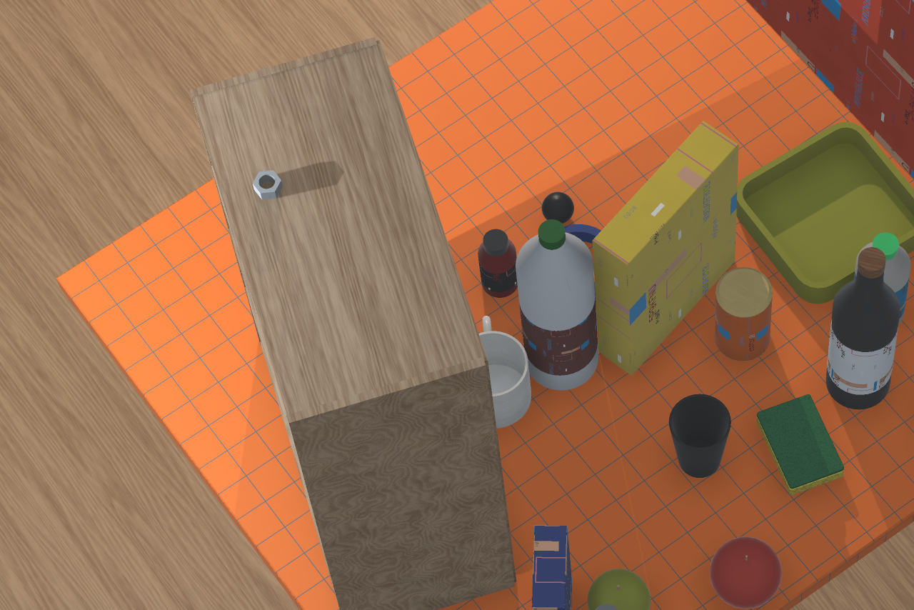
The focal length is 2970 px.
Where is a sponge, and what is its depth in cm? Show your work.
Location: (800, 444)
Opposite edges: (781, 403), (818, 484)
Apparent size = √((818 - 781)² + (484 - 403)²) = 89 px
Actual size ≈ 10.9 cm
Depth = focal length × actual size / apparent size = 2970 × 10.9 / 89 = 363.7 cm
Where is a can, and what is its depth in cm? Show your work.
Location: (742, 313)
Opposite edges: (715, 313), (770, 315)
Apparent size = √((770 - 715)² + (315 - 313)²) = 55 px
Actual size ≈ 6.4 cm
Depth = focal length × actual size / apparent size = 2970 × 6.4 / 55 = 345.6 cm
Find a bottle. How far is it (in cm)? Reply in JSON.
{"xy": [498, 264], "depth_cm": 354.0}
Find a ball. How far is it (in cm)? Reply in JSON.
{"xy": [558, 207], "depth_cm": 361.7}
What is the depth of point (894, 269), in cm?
344.0
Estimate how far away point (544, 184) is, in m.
3.68
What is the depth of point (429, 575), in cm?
333.1
